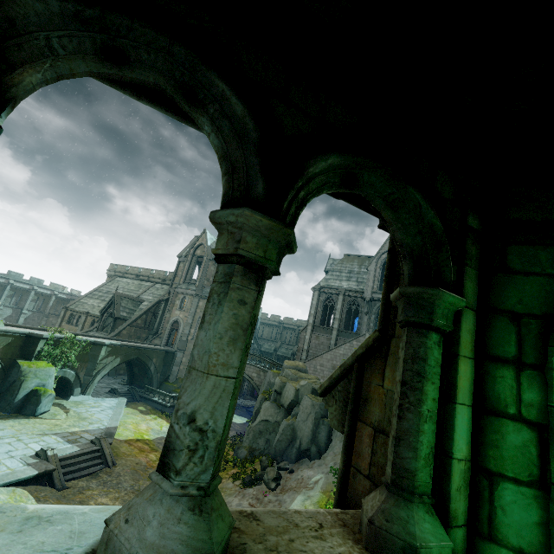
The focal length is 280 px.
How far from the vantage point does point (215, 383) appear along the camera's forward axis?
4.00 feet

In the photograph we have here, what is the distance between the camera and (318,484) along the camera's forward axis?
15.9m

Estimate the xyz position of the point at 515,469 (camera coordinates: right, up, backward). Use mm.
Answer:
(1426, -1152, -1656)

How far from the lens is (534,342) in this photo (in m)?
1.82

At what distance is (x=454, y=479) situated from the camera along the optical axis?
1666mm

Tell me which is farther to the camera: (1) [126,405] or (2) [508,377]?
(1) [126,405]

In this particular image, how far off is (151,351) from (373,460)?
32.9 meters

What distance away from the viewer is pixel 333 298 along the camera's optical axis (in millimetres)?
37531

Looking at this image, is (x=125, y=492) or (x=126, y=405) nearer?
(x=125, y=492)

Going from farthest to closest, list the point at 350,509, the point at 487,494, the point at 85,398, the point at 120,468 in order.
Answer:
the point at 85,398 → the point at 120,468 → the point at 350,509 → the point at 487,494

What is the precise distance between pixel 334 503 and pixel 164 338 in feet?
125

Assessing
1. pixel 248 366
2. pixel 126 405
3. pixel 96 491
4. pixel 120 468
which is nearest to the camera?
pixel 96 491

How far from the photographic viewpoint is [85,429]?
1825 cm

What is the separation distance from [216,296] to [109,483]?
19.2 m

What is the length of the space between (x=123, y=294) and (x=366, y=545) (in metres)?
41.9

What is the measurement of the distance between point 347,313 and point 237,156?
43319 mm

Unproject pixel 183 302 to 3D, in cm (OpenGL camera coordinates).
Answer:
(-1336, -367, -3978)

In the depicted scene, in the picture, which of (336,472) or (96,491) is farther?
(336,472)

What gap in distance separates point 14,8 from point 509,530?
3.44 m

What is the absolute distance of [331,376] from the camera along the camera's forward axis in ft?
8.66

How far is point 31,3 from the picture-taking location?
1.08m

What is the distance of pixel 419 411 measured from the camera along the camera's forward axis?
66.1 inches

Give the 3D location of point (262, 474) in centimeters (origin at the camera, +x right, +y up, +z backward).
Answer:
(-90, -1250, -1750)
